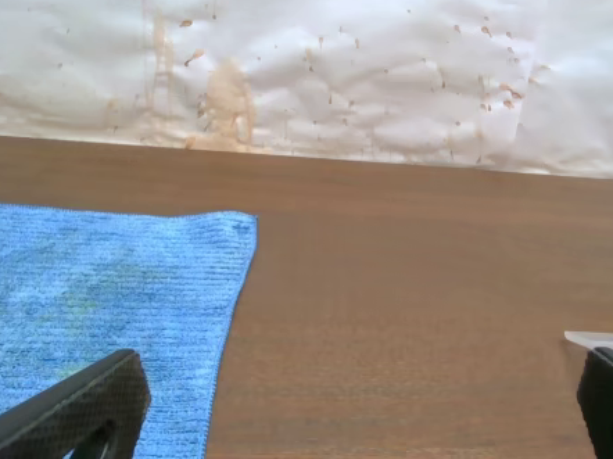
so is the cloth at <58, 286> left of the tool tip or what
yep

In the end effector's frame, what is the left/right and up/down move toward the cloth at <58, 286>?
left: 23.7 centimetres; down: 13.0 centimetres

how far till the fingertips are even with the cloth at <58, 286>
about 19.4 centimetres

